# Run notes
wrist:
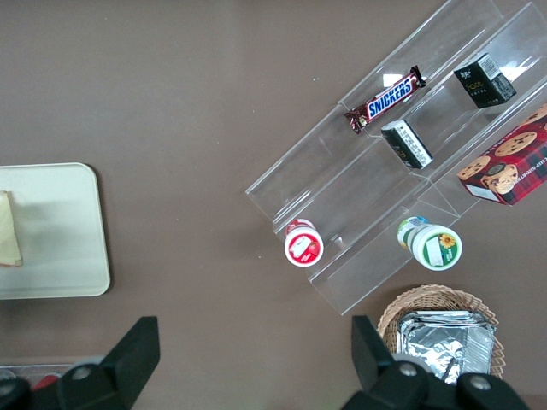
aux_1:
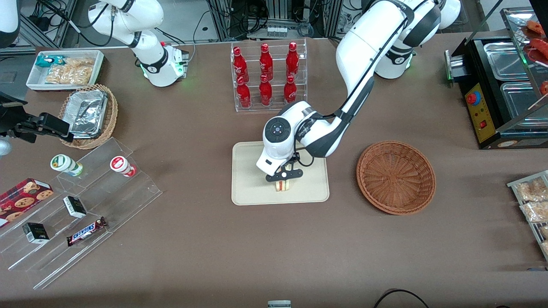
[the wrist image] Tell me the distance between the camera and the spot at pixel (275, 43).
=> about 22.9 inches
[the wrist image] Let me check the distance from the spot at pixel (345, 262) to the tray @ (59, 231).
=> about 21.3 inches
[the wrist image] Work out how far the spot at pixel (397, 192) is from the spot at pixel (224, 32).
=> about 16.4 inches
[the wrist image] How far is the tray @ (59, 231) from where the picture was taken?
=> about 25.6 inches
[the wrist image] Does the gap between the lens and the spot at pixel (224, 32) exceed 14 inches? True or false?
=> true
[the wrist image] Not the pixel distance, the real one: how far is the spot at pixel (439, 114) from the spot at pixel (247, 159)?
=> about 13.6 inches
